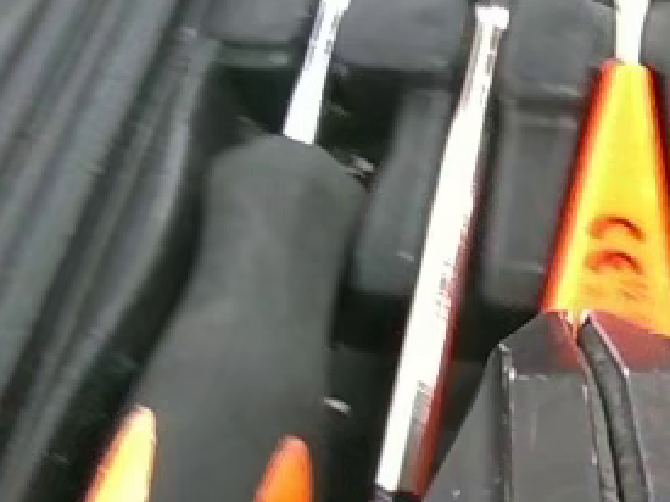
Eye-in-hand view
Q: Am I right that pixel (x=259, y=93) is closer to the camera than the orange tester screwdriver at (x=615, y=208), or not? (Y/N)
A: N
